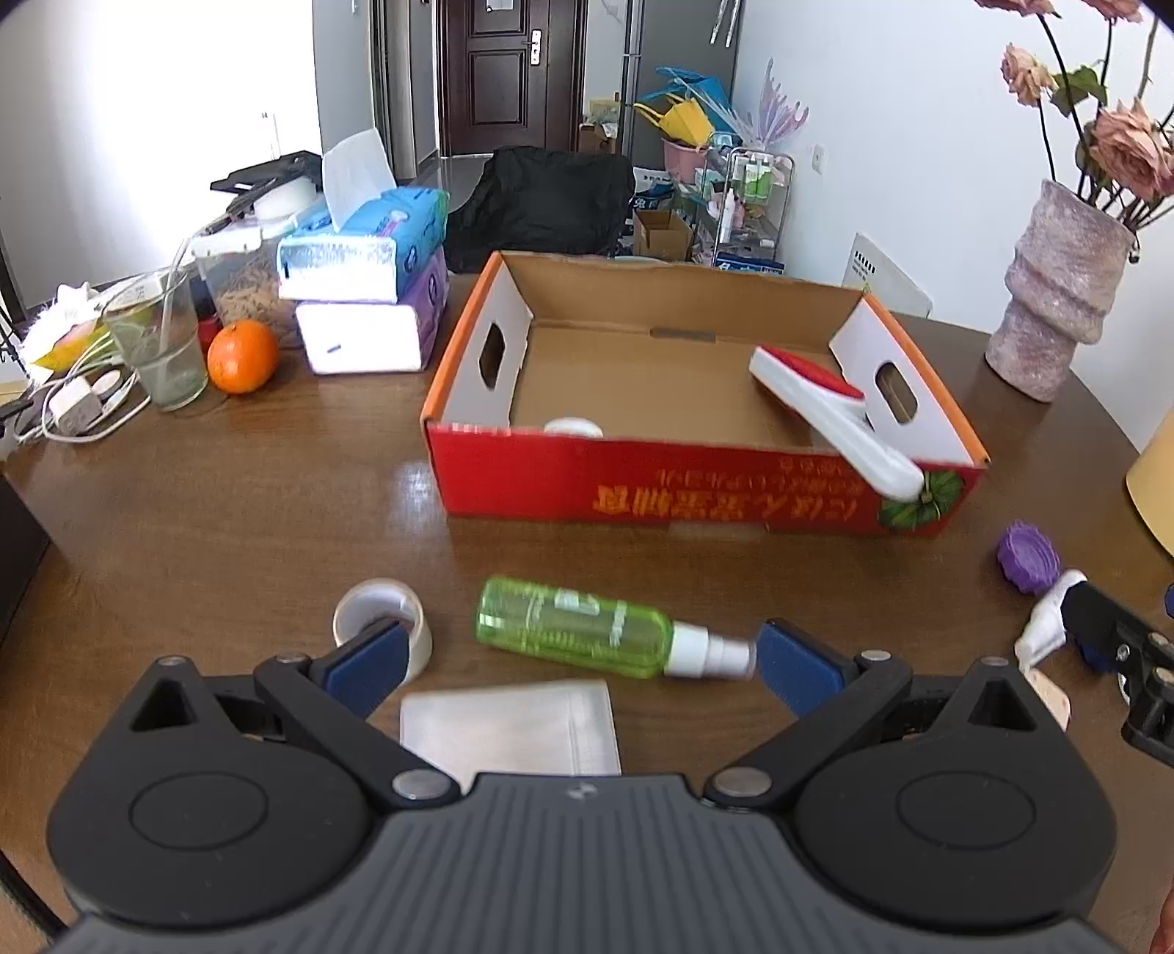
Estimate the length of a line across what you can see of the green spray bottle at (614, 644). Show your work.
Actual span ≈ 3.4 cm
Opposite edges: (609, 673), (624, 601)
Apparent span = √((624 - 609)² + (673 - 601)²) = 74 px
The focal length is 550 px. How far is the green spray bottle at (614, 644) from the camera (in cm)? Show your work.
Depth = focal length · actual span / apparent span = 550 · 3.4 / 74 = 25.3 cm
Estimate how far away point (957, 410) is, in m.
0.30
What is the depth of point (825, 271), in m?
1.50
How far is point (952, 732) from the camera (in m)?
0.06
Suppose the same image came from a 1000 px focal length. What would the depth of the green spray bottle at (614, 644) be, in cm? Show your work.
Depth = focal length · actual span / apparent span = 1000 · 3.4 / 74 = 45.9 cm
